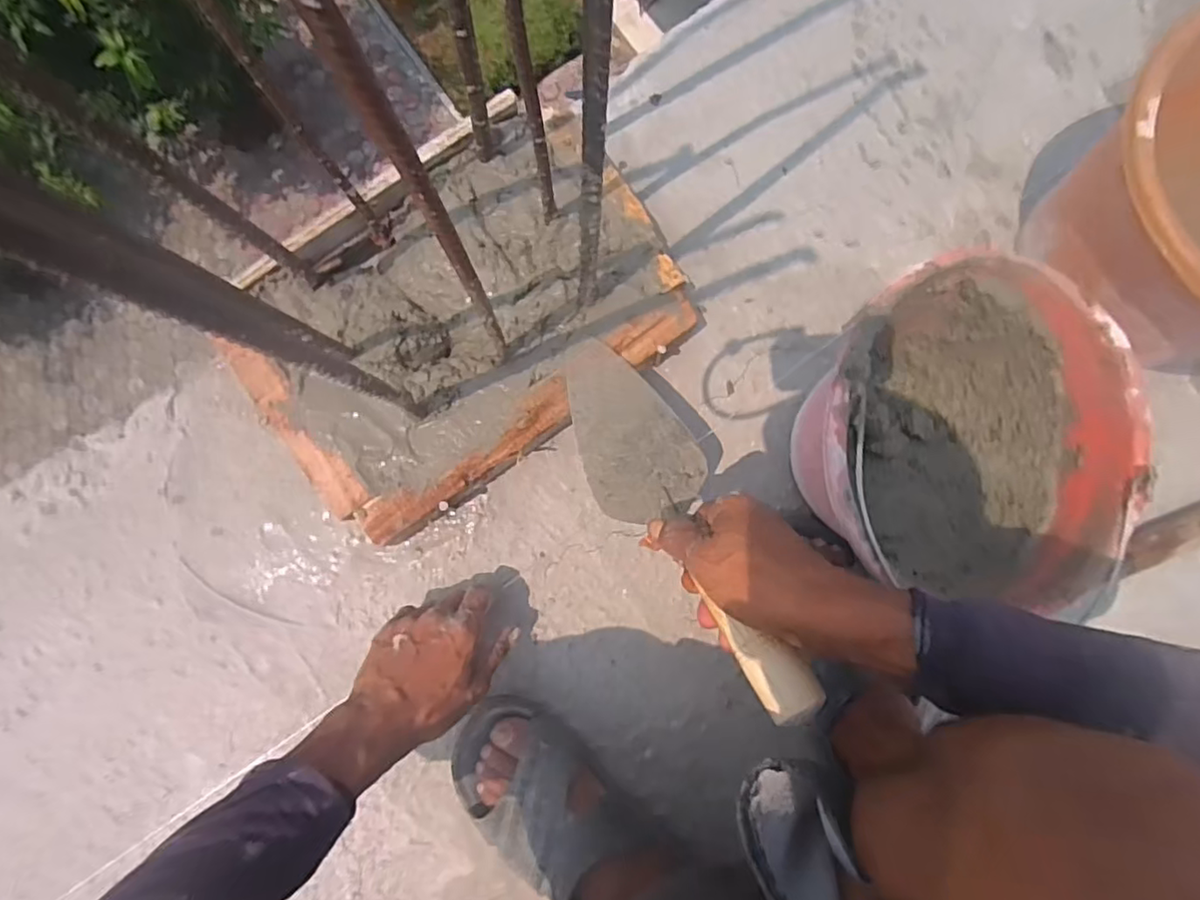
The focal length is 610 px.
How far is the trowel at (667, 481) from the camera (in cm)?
43.0
